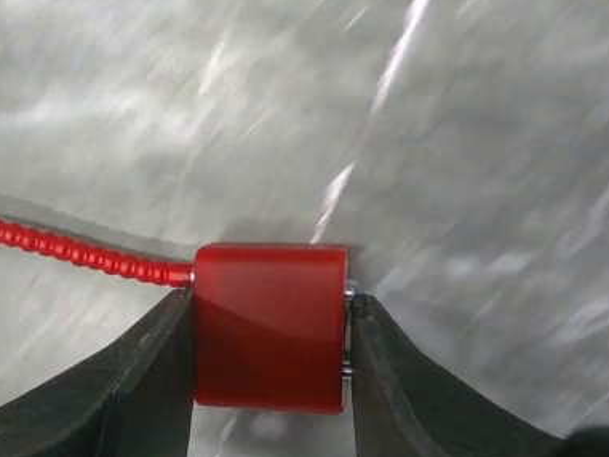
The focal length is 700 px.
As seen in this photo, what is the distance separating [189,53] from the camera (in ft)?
0.493

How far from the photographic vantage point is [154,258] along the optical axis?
6.20 inches

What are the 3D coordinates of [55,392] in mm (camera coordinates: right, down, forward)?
(-32, 21, 89)

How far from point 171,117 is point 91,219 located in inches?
1.17

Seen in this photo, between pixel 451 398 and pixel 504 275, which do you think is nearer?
pixel 451 398

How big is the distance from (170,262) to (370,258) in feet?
0.148

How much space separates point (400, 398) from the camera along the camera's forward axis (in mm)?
87

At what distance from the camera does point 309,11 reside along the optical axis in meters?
0.148

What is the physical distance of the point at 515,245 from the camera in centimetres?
15.2

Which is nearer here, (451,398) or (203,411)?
(451,398)

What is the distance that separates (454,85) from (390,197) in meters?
0.027

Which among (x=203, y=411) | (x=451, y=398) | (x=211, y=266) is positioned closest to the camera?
(x=451, y=398)

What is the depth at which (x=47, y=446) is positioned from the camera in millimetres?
65

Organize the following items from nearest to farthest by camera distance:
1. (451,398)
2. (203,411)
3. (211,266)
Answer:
(451,398), (211,266), (203,411)

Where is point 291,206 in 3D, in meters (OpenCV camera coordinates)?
(-0.003, -0.005, 0.154)

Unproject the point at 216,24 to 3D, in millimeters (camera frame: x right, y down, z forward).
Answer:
(-19, -44, 149)

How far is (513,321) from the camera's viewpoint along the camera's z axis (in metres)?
0.155

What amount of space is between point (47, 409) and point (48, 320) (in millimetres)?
84

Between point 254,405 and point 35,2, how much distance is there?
0.326 feet

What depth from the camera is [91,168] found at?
155mm

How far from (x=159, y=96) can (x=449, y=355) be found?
87 millimetres

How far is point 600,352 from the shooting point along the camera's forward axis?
15.4 centimetres

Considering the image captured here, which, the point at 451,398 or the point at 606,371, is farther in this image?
the point at 606,371
